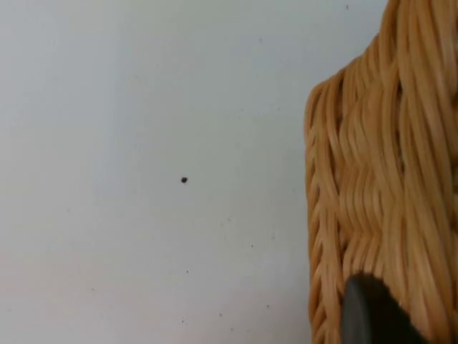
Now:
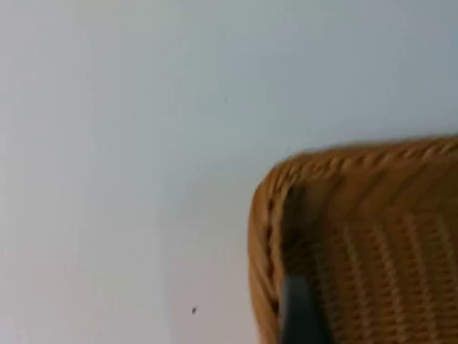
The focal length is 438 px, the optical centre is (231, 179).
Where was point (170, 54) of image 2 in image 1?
out of view
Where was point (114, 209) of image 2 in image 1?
[88, 15]
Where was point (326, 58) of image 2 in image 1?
out of view
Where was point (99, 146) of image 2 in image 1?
out of view
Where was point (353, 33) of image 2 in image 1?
out of view
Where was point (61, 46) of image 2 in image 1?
out of view
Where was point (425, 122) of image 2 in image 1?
out of view
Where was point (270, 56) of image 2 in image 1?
out of view
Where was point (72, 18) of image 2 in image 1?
out of view
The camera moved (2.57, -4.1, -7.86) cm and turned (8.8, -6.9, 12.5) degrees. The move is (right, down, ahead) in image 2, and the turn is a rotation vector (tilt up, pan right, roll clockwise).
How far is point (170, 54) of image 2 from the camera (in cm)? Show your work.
Same point in image 1: out of view, so can't triangulate
Depth ≈ 27.8 cm
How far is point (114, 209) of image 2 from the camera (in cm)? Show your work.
Same point in image 1: (88, 15)
Lens distortion: small
With the camera's turn undone = (88, 15) rotated by (-8.8, 6.9, -12.5) degrees = (126, 118)
Shift in y = 118 − 209 = -91 px
Pixels from centre = 118 − 179 = -61 px
Depth = (focal length × move down − pixels from centre × move ahead) / shift = (438 × (-4.1) − (-61) × (-7.86)) / (-91) = (-1795.8 − 479.46) / (-91) = -2275.26 / (-91) = 25.0 cm
